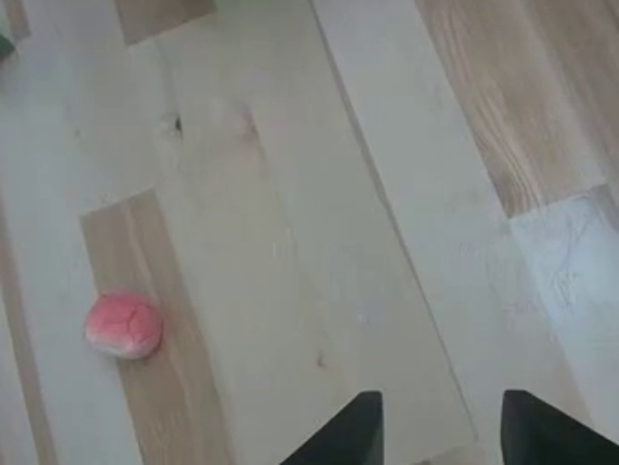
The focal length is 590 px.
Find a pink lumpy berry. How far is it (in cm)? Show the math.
Position in the image: (124, 323)
Edge pixels: (119, 358), (130, 291)
Size in pixels = sqrt((130 - 119)^2 + (358 - 291)^2) = 68 px
Physical size: about 2.7 cm
Depth = focal length * physical size / size in pixels = 590 * 2.7 / 68 = 23.4 cm
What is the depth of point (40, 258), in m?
0.265
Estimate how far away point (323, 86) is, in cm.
26.6
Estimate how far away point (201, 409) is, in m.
0.246
